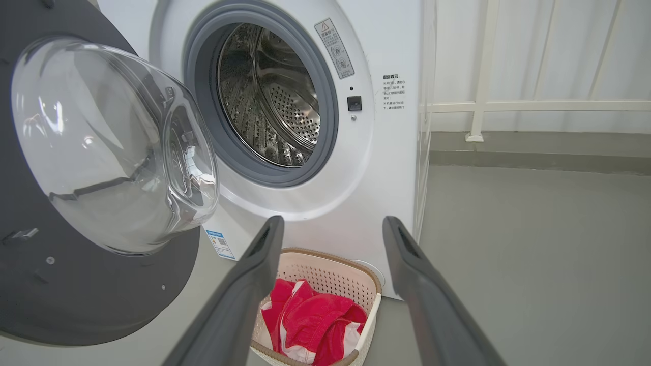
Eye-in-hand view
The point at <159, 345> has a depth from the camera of 62.5 centimetres.
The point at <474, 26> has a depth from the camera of 107.2 centimetres.
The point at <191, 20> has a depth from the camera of 44.2 centimetres.
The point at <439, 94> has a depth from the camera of 125.7 centimetres.
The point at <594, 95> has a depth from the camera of 96.7 centimetres.
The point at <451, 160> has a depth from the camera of 118.3 centimetres.
